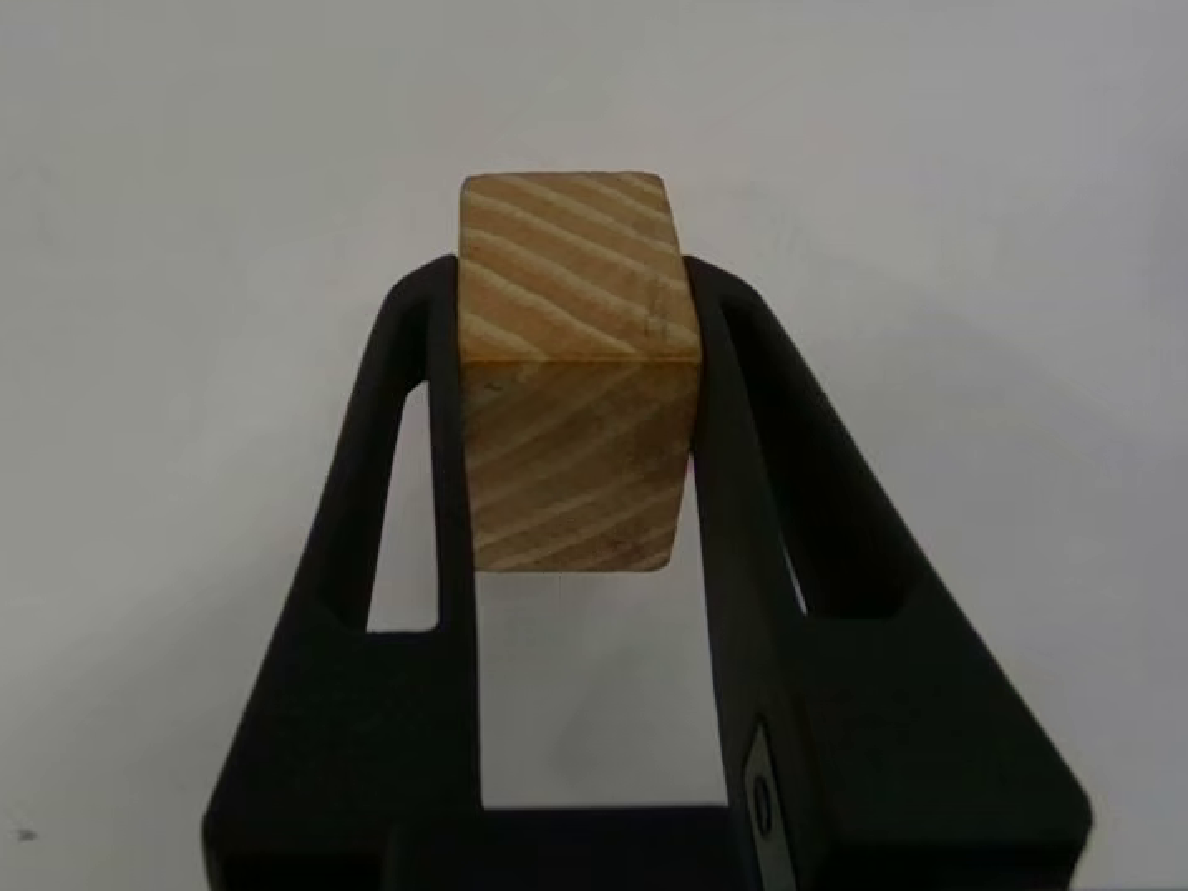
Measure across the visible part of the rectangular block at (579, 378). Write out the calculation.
Physical span ~ 4.8 cm
Opposite edges: (576, 173), (583, 571)
Apparent span = sqrt((583 - 576)**2 + (571 - 173)**2) = 398 px
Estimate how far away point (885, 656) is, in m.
0.075
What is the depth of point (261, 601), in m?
0.154
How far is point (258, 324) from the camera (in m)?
0.159
